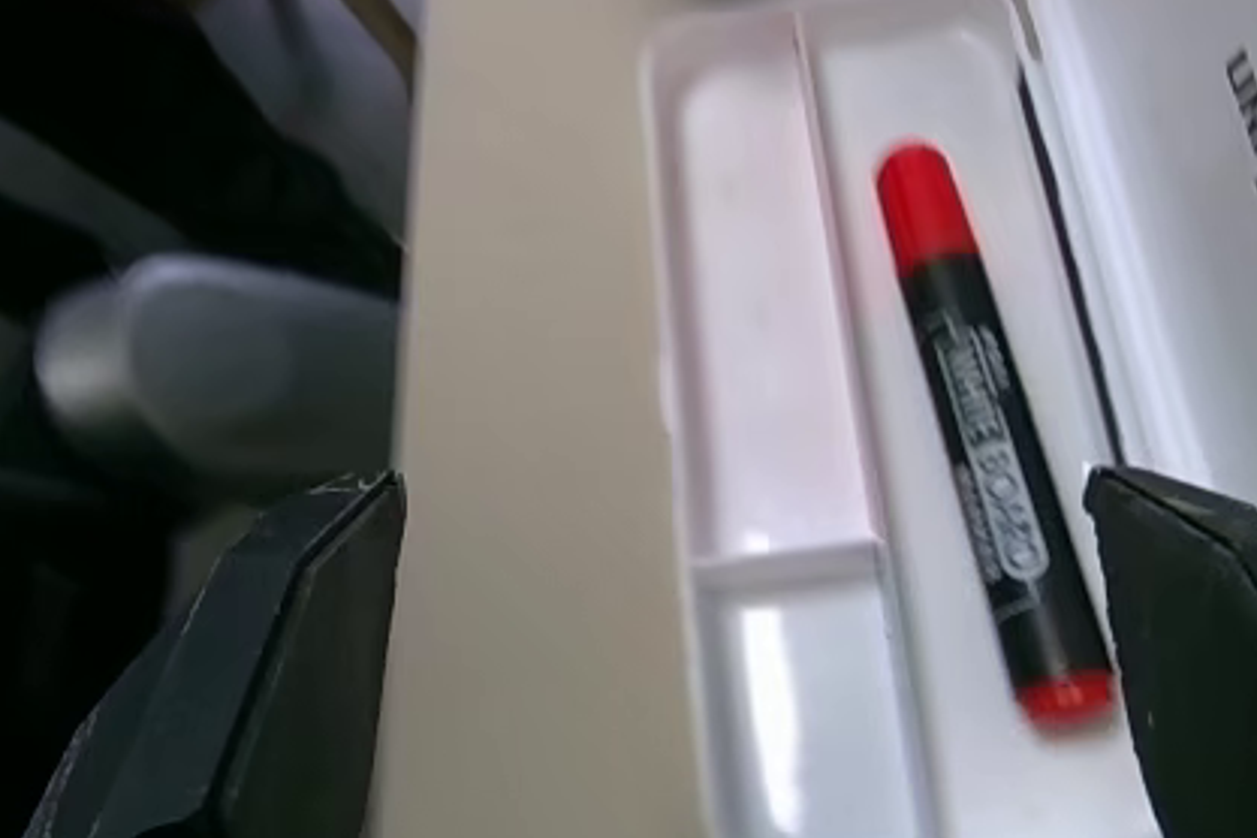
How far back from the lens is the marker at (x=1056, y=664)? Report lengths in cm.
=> Approx. 20.5cm.
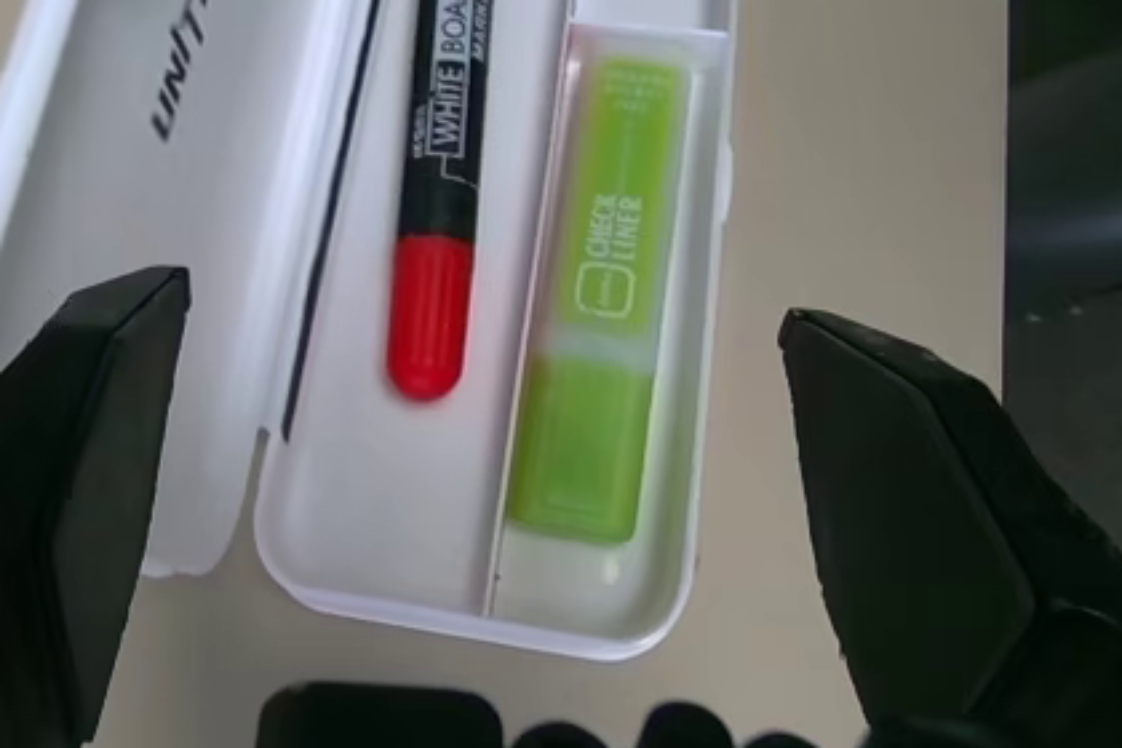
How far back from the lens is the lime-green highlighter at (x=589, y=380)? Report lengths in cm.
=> Approx. 21.4cm.
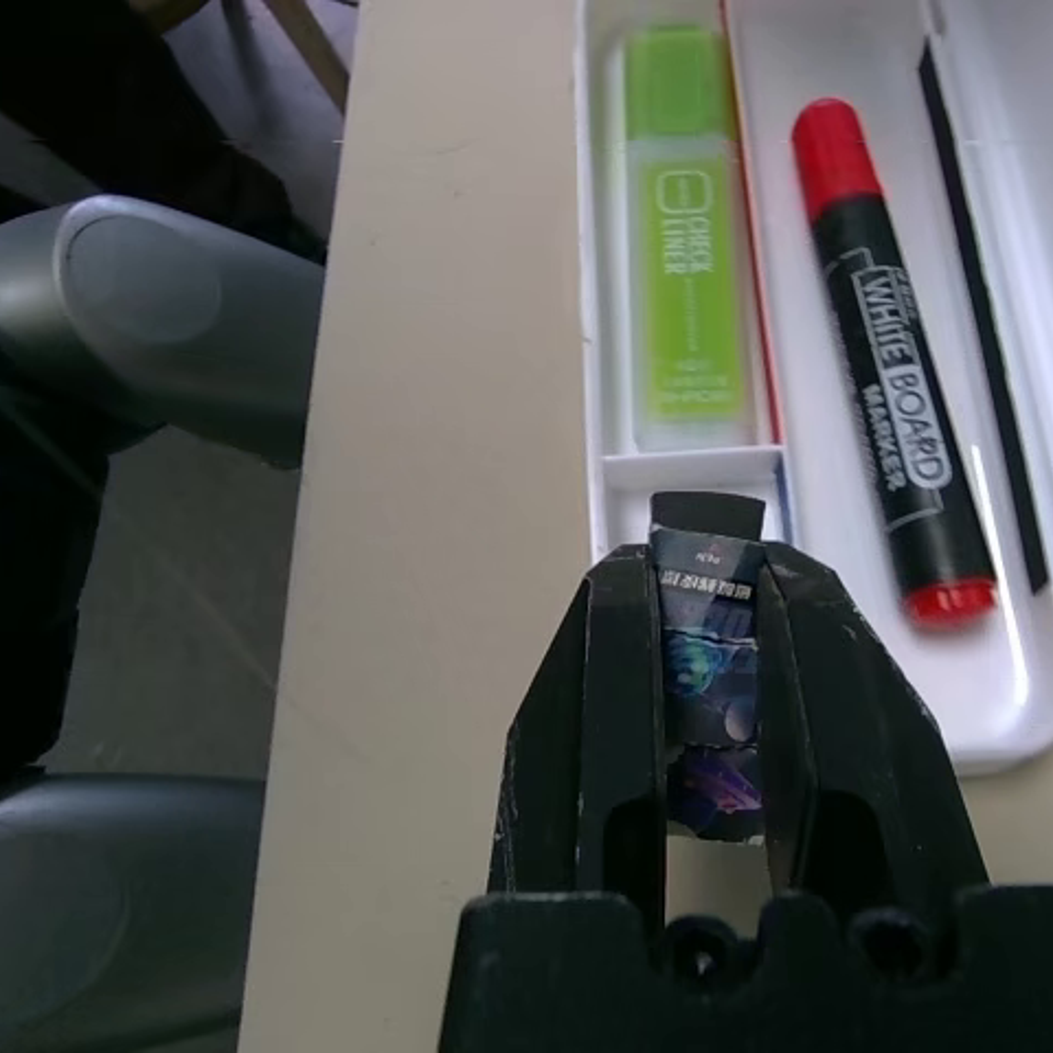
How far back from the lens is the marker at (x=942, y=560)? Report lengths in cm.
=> Approx. 16.0cm.
